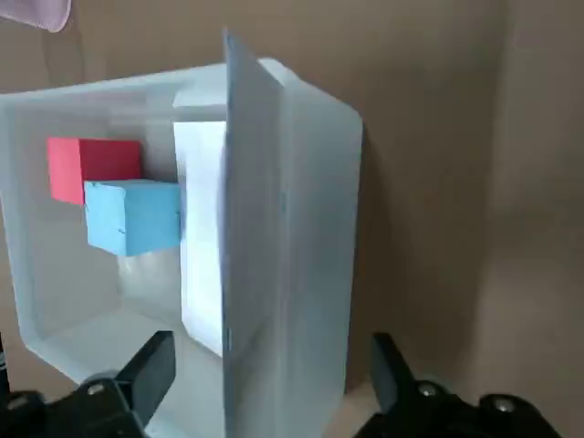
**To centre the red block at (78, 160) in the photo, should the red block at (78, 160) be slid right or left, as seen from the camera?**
Right

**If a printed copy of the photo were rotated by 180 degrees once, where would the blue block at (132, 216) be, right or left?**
Right

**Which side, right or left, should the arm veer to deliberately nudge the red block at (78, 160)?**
Left

